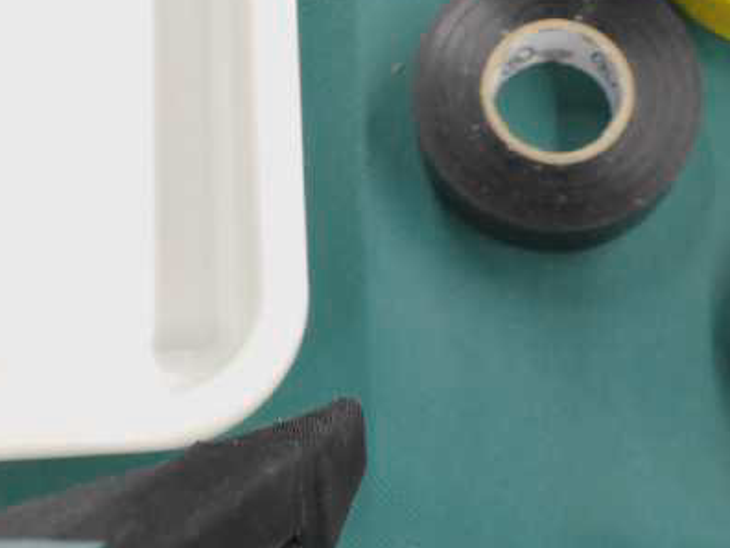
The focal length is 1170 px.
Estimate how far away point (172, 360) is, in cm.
28.3
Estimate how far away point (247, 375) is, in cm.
24.2
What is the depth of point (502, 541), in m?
0.280
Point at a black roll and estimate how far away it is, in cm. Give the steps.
Position in the image: (581, 13)
Opposite edges: (415, 103), (699, 103)
Size in the image = 699 - 415 = 284 px
Actual size ≈ 6.8 cm
Depth = focal length × actual size / size in the image = 1170 × 6.8 / 284 = 28.0 cm
